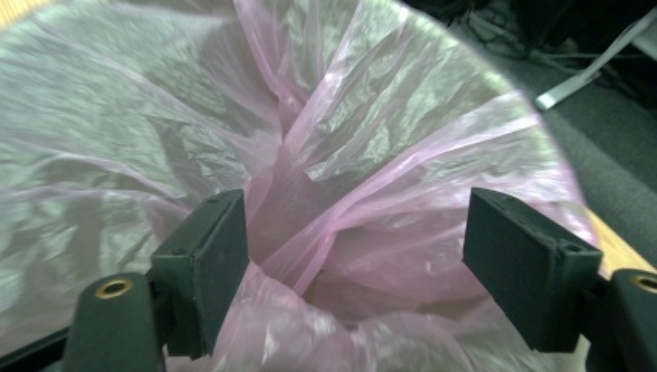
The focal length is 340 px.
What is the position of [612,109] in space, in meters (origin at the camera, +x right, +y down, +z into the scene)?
(1.340, -0.360, 1.571)

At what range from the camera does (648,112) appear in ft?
5.266

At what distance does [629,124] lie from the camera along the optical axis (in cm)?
153.9

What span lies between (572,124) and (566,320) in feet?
5.792

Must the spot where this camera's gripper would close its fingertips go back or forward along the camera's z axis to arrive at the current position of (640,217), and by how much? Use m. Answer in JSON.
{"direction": "forward", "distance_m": 1.170}

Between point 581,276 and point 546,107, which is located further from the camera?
point 546,107

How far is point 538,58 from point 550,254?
6.457ft

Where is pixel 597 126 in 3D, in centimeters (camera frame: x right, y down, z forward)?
(120.4, -26.6, 149.3)

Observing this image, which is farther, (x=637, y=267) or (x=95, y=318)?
(x=637, y=267)

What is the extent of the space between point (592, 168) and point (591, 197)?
158 mm

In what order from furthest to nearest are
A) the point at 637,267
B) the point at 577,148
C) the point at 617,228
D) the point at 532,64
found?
the point at 532,64, the point at 577,148, the point at 617,228, the point at 637,267

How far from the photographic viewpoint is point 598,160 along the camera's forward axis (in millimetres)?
1392

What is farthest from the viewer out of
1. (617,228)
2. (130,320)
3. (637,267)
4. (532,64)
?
(532,64)

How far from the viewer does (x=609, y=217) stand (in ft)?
4.121

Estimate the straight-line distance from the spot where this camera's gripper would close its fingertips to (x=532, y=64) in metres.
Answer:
1.906

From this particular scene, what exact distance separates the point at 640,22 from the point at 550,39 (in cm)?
33.5

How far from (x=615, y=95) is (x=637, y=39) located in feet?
1.041

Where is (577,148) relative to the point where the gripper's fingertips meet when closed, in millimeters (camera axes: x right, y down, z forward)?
(1040, -166, 1294)

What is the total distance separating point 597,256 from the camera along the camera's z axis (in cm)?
6.4

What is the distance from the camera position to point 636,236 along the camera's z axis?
1.235 m

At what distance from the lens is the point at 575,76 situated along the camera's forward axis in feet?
5.172

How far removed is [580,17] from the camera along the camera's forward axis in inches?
60.56

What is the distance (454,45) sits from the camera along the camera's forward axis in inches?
6.72

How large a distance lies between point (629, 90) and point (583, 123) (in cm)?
40.6

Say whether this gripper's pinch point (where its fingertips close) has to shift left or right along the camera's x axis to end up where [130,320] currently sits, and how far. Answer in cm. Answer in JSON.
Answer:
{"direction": "left", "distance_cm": 4.0}

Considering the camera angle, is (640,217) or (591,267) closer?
(591,267)

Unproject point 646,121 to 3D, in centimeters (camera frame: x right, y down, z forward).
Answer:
(149.5, -30.1, 157.0)
